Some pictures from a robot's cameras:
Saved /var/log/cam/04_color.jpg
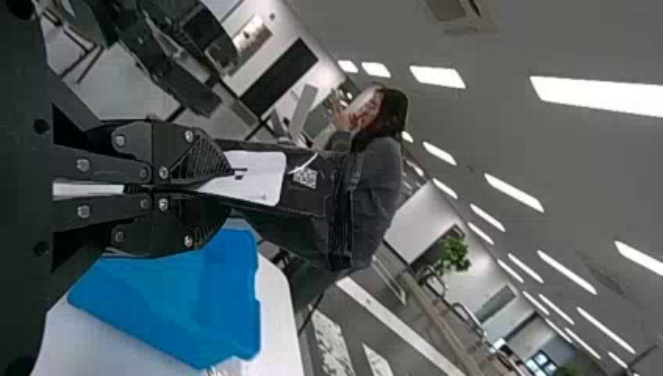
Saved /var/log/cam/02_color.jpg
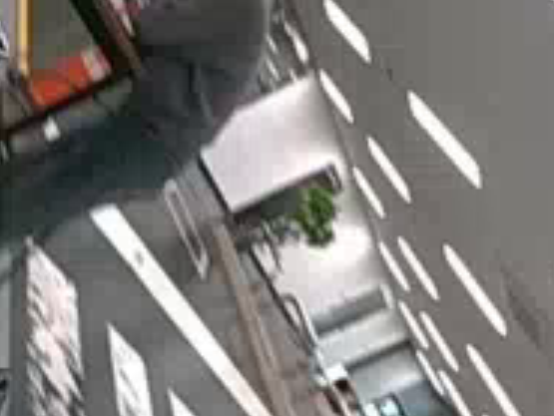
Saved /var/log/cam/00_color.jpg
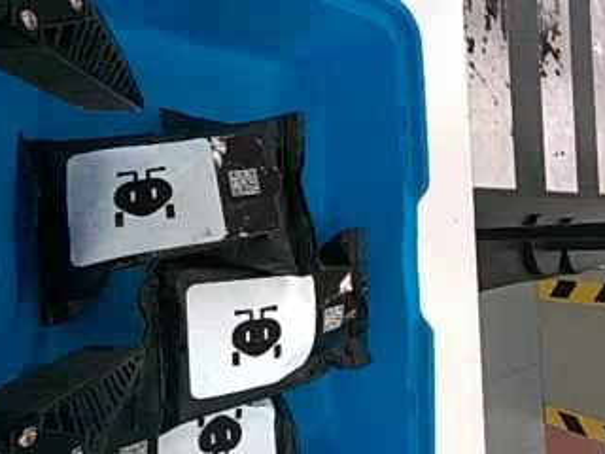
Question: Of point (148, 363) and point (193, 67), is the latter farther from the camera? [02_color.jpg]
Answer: no

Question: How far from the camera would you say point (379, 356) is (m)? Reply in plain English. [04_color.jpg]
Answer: Approximately 3.25 m.

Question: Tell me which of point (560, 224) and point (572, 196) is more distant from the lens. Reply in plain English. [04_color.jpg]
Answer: Farther: point (560, 224)

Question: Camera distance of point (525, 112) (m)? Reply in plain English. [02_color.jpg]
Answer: Somewhere near 4.04 m.

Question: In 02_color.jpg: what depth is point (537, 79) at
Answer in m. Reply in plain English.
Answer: Approximately 3.73 m.

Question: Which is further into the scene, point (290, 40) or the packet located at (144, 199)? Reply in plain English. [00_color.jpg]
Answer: It's point (290, 40).

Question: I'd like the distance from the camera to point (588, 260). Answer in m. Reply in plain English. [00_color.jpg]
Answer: I'd estimate 2.39 m.

